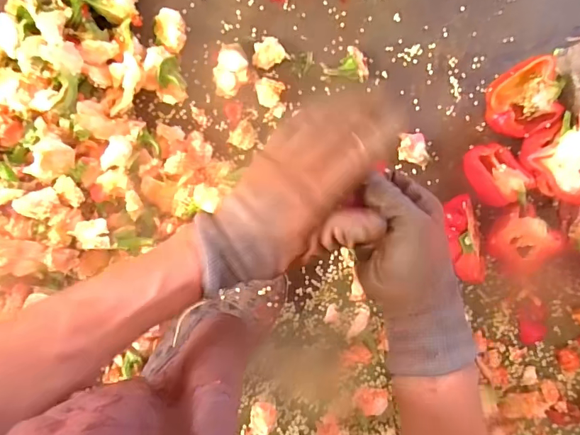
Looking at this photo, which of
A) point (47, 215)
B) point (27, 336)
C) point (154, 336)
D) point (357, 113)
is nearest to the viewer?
point (27, 336)

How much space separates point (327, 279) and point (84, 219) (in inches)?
10.71

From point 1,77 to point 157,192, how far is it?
20.1 centimetres

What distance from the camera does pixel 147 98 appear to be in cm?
47.6

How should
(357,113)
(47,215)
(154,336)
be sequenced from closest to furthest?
1. (47,215)
2. (154,336)
3. (357,113)

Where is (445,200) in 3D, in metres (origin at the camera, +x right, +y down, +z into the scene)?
(0.189, -0.021, 0.510)

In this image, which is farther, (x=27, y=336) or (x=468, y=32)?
(x=468, y=32)

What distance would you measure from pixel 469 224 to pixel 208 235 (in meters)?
0.324

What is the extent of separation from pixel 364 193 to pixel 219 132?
0.785 feet

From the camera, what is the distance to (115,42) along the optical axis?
0.441 meters

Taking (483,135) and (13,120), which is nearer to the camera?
(13,120)

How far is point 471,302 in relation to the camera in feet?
1.689

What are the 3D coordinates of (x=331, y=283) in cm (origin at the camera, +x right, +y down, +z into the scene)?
(4.9, 7.7, 49.6)

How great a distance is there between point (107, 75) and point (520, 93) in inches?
18.35

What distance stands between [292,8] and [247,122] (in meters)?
0.150

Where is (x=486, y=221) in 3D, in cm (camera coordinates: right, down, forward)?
(24.3, 0.5, 52.2)

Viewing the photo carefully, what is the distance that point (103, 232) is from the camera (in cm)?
42.1

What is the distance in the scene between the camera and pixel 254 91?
0.483 m

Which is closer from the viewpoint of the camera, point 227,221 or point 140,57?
point 227,221

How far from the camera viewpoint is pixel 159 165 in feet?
1.488

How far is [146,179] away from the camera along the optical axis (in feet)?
1.489

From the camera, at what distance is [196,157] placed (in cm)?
47.3

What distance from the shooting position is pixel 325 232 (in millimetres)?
286
